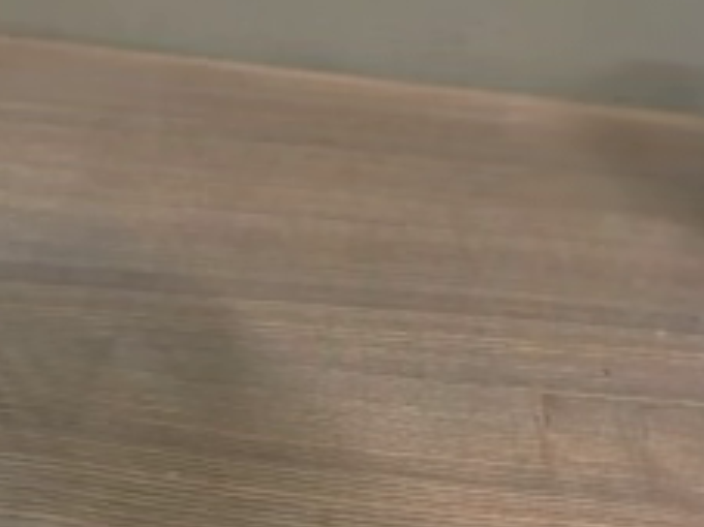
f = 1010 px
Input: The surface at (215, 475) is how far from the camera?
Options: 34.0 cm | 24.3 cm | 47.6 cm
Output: 34.0 cm
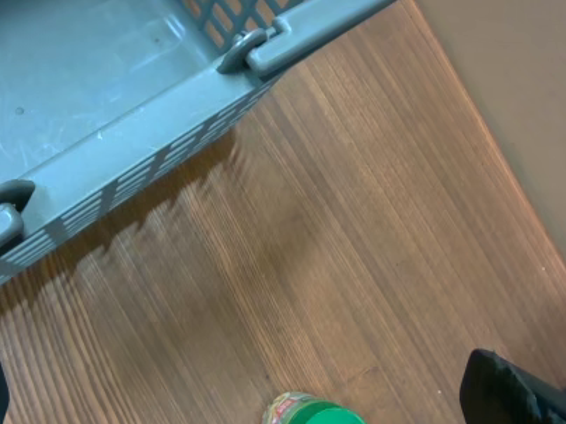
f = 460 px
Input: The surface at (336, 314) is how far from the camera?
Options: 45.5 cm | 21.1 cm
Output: 45.5 cm
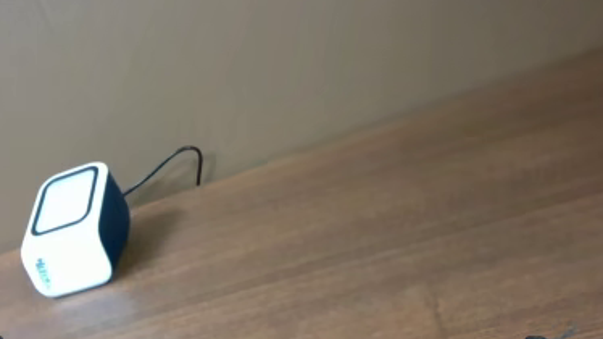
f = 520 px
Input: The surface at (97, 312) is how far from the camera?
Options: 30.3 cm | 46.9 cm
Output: 46.9 cm
